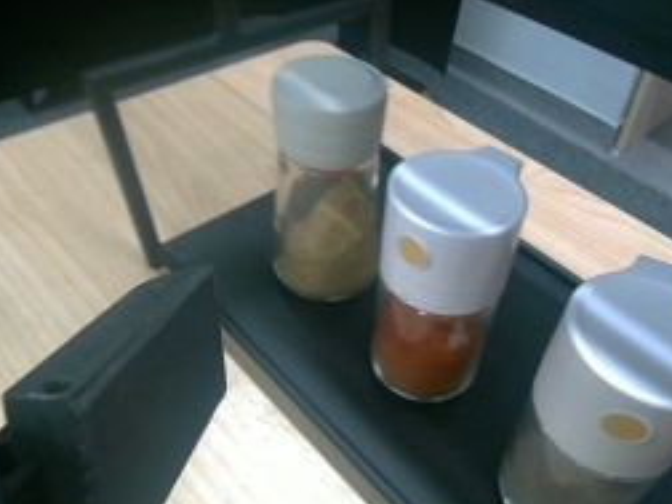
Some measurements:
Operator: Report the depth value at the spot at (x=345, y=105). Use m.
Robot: 0.295 meters from the camera.
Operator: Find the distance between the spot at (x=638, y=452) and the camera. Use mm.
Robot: I'd estimate 199 millimeters.
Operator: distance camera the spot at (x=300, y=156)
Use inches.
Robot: About 12.4 inches from the camera.
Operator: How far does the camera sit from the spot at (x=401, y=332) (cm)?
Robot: 29.8 centimeters from the camera.
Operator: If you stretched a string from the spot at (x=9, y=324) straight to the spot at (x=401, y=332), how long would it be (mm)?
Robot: Roughly 276 millimeters in a straight line.
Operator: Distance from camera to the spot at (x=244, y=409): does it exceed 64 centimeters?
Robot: No
